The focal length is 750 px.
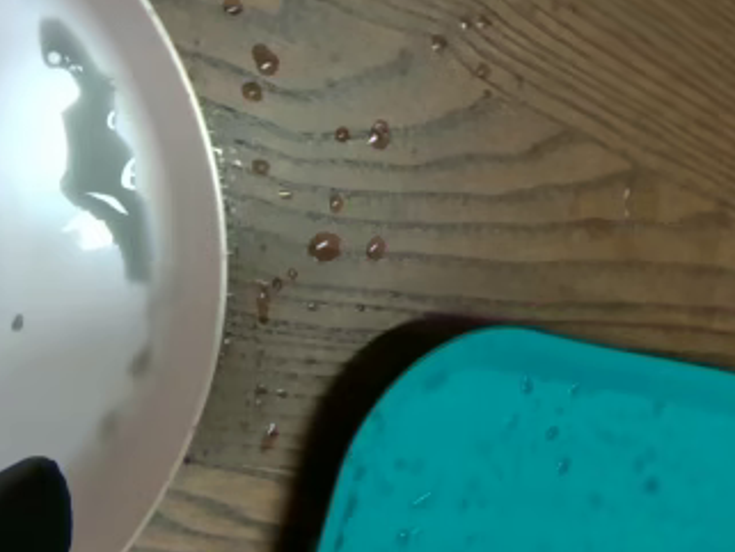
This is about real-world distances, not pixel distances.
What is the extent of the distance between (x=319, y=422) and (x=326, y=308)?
3.2cm

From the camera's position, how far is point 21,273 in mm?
160

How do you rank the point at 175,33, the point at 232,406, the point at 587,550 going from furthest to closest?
the point at 587,550 > the point at 232,406 > the point at 175,33

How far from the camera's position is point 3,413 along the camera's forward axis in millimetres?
163

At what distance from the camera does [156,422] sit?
6.44 inches

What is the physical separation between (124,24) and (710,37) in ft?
0.665

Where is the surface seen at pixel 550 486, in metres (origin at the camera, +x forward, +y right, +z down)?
(0.243, 0.060, 0.069)

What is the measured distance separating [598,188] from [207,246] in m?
0.138

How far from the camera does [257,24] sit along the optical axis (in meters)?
0.182

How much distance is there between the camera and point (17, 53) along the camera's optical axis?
146 millimetres

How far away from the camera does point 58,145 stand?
154 mm

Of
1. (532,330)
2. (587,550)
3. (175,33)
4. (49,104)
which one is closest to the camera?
(49,104)

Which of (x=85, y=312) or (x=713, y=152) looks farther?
(x=713, y=152)

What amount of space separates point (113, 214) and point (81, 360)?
3.2 cm

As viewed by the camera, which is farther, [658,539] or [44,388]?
[658,539]

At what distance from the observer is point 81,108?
0.152 m

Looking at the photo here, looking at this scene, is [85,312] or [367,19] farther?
[367,19]

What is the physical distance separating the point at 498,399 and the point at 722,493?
0.125 m

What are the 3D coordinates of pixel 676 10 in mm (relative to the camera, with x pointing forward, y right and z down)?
(241, 106, -91)

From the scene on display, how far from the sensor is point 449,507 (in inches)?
8.91

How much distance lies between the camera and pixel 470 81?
8.31 inches

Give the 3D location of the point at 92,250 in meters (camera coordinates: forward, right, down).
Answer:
(0.162, -0.058, -0.006)

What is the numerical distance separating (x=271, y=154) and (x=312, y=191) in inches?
0.57
